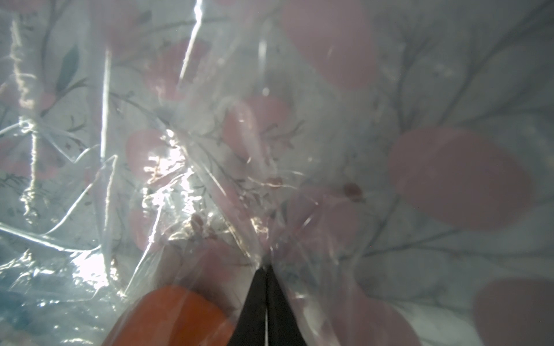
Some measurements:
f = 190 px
Tell me the distance from the viewpoint to the point at 192,275. (in millimeters) 112 millimeters.
Give the depth of the point at 216,139 relative to the camera. (in millimeters) 83 millimeters.
Can you tell how far the point at 223,196 is from the camera? (in millimeters) 90 millimeters.
